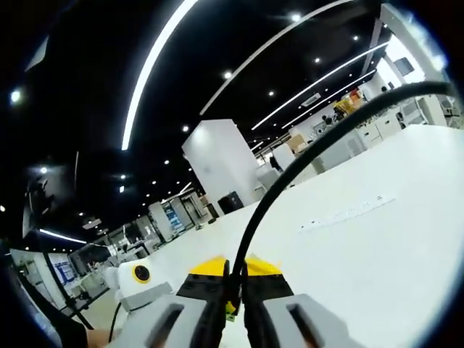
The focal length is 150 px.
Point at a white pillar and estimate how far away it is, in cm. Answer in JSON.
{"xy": [221, 159], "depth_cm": 292.9}
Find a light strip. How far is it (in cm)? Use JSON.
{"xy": [266, 119], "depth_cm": 463.8}
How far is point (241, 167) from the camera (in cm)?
313.9
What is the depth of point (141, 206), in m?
4.83
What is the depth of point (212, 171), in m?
3.16
